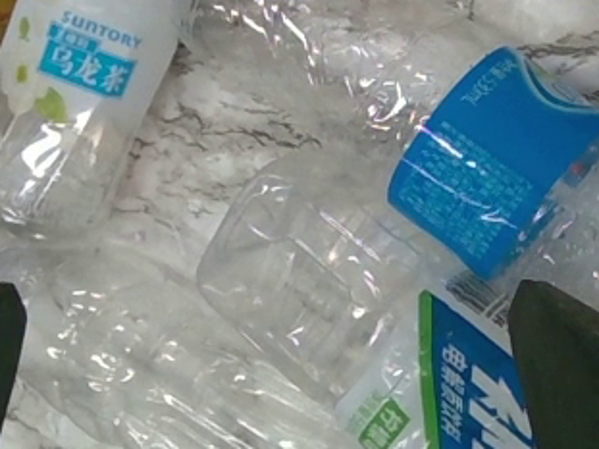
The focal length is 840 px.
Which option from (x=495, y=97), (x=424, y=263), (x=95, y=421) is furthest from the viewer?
(x=95, y=421)

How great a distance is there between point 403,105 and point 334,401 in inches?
3.68

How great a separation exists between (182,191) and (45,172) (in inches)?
2.46

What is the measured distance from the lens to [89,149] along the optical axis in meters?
0.317

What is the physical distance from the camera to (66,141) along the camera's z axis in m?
0.311

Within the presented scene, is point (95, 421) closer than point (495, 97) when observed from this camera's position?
No

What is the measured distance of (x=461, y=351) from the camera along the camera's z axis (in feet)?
0.779

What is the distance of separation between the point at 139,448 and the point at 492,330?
0.492 feet

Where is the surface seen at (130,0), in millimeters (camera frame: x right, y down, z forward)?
(-60, -80, 294)

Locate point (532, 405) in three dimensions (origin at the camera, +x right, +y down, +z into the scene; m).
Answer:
(0.038, 0.030, 0.138)

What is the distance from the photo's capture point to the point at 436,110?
23.2 cm

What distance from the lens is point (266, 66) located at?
26.5 cm

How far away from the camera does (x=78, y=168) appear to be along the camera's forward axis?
318 mm

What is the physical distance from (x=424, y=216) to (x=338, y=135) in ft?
0.141

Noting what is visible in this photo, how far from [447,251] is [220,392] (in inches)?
5.46

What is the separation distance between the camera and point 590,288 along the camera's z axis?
22.5 centimetres

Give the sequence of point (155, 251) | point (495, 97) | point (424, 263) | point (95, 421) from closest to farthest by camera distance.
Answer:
point (495, 97) → point (424, 263) → point (95, 421) → point (155, 251)

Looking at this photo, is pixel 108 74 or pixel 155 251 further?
pixel 155 251

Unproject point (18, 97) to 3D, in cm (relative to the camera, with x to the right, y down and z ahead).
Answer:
(-10.4, -4.7, 30.7)

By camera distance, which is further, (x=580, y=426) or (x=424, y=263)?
(x=424, y=263)

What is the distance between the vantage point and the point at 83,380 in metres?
0.361

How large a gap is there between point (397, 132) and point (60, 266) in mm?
190

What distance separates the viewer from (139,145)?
36.4 centimetres
